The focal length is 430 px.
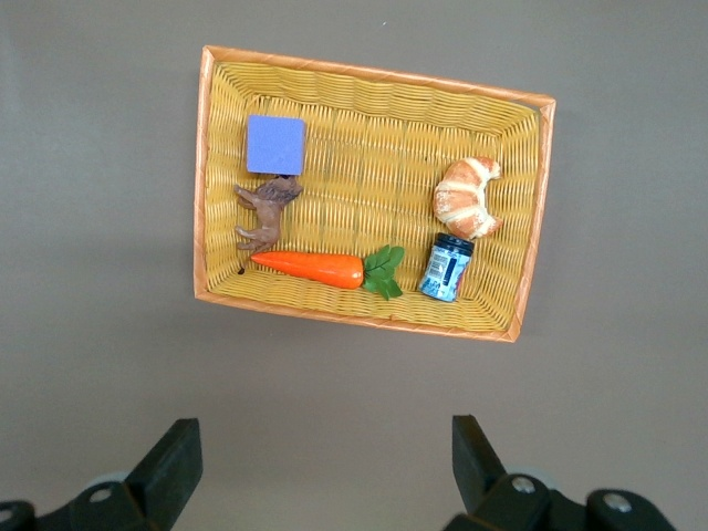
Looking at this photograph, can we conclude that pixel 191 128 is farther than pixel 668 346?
No

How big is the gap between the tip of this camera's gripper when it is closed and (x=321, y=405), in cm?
44.2

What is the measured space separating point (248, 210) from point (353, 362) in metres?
0.242

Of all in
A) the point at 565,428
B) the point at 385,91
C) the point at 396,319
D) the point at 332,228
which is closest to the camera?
the point at 385,91

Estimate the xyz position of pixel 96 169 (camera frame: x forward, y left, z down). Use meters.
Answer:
(0.537, 0.329, -0.123)

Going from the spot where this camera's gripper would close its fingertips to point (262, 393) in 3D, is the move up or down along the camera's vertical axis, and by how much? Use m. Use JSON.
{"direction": "down", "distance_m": 0.112}

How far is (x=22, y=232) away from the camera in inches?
21.52

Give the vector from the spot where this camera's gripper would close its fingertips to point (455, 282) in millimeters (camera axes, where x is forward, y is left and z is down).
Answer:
(352, -130, -41)

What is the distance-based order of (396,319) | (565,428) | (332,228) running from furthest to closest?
(565,428)
(332,228)
(396,319)

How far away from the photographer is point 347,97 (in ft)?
1.629

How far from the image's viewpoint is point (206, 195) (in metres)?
0.480

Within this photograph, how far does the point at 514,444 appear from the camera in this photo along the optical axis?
23.55 inches

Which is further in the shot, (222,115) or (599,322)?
(599,322)

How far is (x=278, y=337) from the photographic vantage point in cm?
57.1

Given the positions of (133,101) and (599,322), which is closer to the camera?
(133,101)

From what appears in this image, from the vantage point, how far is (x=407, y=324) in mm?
511

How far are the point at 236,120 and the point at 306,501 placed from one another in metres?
0.525

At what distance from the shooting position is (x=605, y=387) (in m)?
0.588

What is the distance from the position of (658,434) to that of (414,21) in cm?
64.8

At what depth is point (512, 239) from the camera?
523 millimetres

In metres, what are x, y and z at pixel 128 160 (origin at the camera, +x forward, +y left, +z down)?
(0.536, 0.287, -0.134)

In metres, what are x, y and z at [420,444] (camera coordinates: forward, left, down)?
(0.596, -0.090, 0.247)

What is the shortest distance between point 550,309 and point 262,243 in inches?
15.23

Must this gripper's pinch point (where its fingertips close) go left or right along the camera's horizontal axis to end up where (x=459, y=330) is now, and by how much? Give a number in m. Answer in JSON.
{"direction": "right", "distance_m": 0.134}

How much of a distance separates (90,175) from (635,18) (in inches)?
27.69

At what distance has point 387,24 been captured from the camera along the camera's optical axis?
0.517 meters

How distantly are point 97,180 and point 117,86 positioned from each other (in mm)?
119
